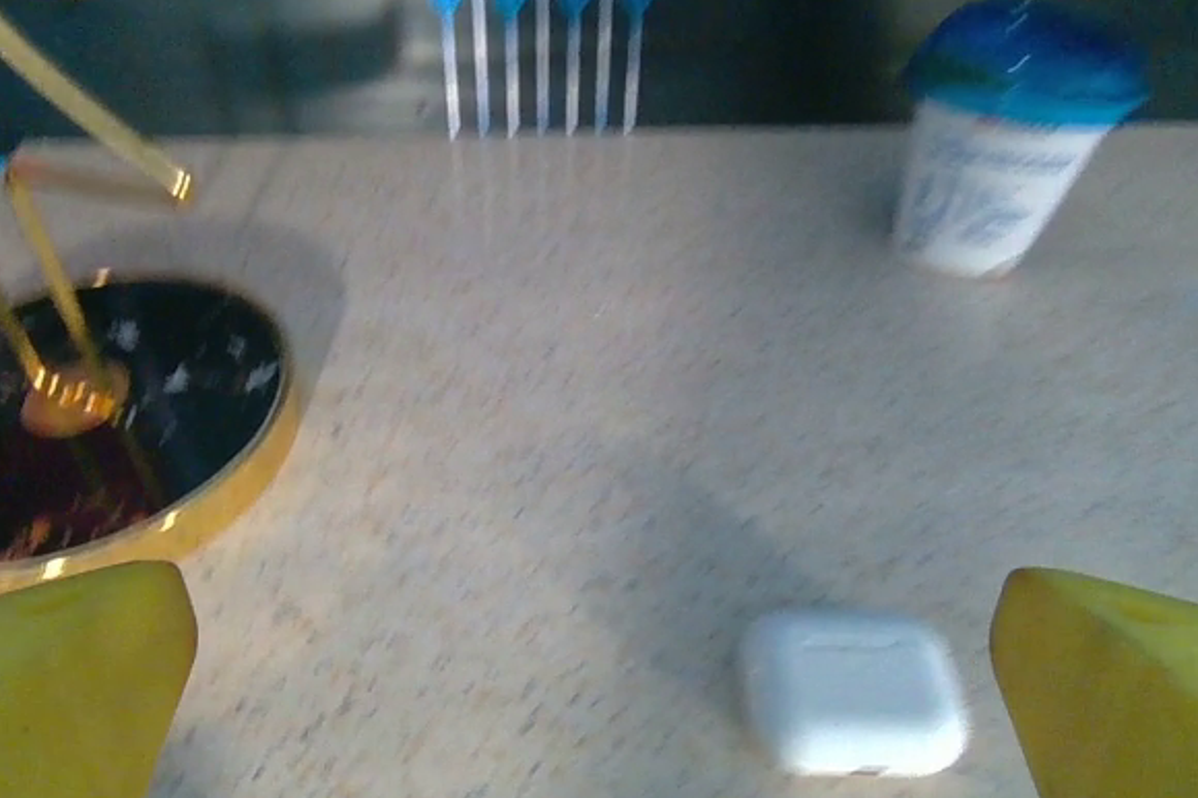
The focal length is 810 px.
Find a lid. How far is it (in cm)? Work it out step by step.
Pixel: (1006, 56)
Edge pixels: (925, 41), (1145, 80)
Apparent size = √((1145 − 925)² + (80 − 41)²) = 223 px
True size ≈ 9.3 cm
Distance from the camera = focal length × true size / apparent size = 810 × 9.3 / 223 = 33.8 cm
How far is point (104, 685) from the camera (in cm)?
7.7
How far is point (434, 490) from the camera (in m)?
0.295
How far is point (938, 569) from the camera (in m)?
0.274
